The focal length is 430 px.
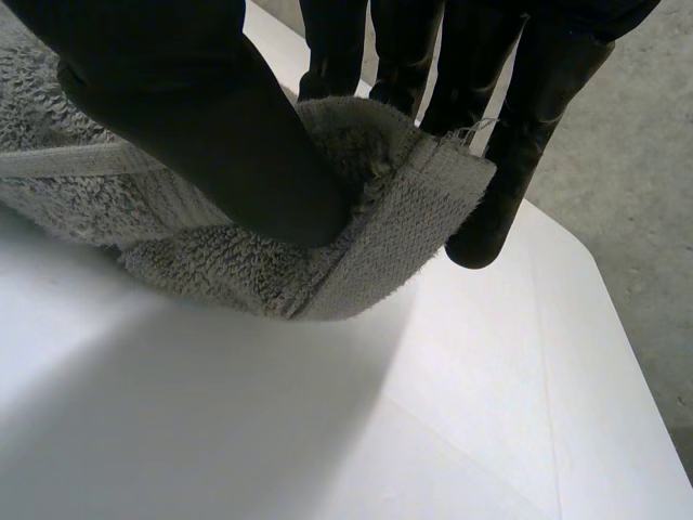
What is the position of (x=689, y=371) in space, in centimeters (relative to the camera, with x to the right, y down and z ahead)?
(55.8, 18.5, 68.1)

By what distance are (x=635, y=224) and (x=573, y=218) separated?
8.3cm

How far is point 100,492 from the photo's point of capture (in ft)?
0.348

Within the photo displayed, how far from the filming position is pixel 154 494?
11.2 centimetres

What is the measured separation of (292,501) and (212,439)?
0.101 ft

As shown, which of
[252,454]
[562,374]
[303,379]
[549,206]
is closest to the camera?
[252,454]

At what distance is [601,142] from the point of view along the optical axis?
594mm

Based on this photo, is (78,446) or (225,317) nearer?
(78,446)

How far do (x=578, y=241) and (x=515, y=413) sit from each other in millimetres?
519

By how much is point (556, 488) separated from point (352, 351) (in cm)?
12.0

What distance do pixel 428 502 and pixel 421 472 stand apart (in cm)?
1.1

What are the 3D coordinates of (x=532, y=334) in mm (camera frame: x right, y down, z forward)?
(138, 57, 311)

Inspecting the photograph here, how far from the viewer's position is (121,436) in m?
0.118

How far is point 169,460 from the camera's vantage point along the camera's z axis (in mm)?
120

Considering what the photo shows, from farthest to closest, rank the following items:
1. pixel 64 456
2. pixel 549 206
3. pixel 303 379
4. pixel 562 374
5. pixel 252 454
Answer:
1. pixel 549 206
2. pixel 562 374
3. pixel 303 379
4. pixel 252 454
5. pixel 64 456

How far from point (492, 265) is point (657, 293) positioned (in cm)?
46.2

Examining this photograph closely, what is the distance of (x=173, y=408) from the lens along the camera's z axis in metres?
0.131

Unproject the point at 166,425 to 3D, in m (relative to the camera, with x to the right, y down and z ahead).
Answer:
(-0.053, 0.050, 0.127)

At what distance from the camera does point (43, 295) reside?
0.135m

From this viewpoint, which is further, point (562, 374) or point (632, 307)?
point (632, 307)

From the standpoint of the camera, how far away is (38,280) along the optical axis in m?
0.138

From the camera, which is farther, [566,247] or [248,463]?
[566,247]

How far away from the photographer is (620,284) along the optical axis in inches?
26.10
